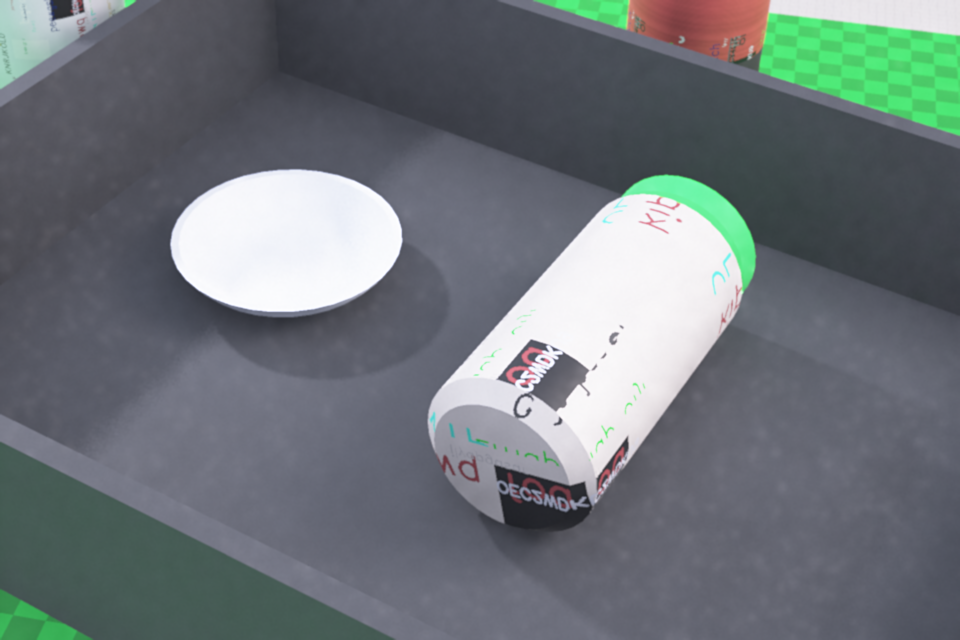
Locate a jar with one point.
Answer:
[592, 355]

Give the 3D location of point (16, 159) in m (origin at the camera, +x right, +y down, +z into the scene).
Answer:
(-0.173, -0.060, 0.604)

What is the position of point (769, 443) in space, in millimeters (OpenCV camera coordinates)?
(102, 43, 569)

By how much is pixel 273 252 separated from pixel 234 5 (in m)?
0.124

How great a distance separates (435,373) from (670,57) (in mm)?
155

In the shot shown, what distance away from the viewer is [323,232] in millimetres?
646

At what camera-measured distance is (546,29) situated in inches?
25.57

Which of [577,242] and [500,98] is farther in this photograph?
[500,98]

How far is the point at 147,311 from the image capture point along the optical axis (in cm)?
61.3

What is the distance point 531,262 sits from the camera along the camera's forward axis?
0.642m

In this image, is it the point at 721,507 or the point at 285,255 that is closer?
the point at 721,507

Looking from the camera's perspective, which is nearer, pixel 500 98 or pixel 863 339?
pixel 863 339

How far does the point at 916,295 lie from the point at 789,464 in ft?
0.360

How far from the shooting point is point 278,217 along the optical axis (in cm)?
65.0

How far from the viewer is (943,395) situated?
0.590 m

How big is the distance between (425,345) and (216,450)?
0.297ft

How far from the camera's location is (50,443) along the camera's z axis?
18.07 inches

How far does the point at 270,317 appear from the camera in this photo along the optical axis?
61.2cm
